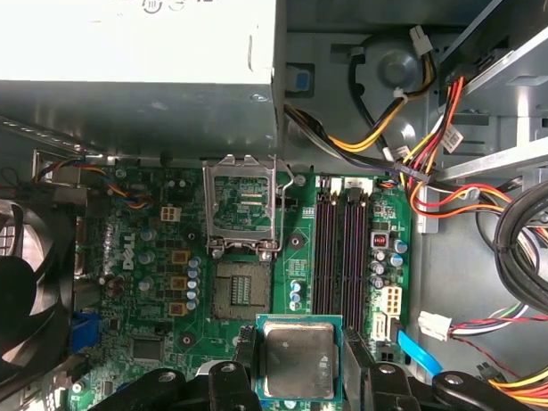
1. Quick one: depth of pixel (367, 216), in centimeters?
24.5 cm
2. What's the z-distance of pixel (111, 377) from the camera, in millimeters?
252 mm
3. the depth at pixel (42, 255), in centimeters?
19.4 cm
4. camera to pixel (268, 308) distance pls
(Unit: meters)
0.248 m
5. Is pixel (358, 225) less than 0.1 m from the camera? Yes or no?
No
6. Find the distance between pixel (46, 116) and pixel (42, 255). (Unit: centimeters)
7.9 cm
